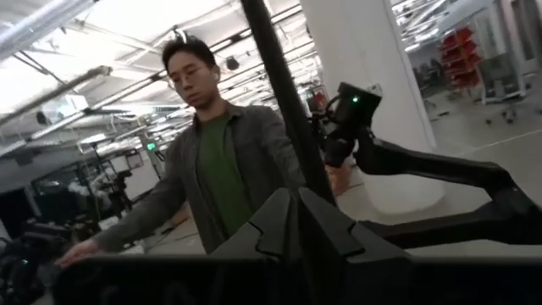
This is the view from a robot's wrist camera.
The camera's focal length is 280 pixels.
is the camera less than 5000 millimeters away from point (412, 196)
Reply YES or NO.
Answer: YES.
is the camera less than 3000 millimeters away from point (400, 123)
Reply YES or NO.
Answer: YES.
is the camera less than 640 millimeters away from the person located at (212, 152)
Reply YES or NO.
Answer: NO.
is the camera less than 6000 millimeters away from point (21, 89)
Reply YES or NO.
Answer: YES.
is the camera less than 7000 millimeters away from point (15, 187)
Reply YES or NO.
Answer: YES.
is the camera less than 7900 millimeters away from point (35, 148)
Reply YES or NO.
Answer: YES.
